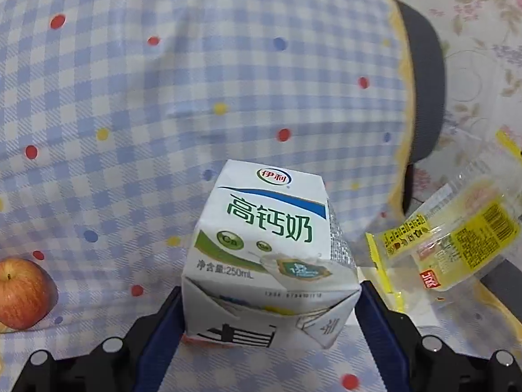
To pick up the milk carton, how wide is it across (cm)? Just the number.
Answer:
6.6
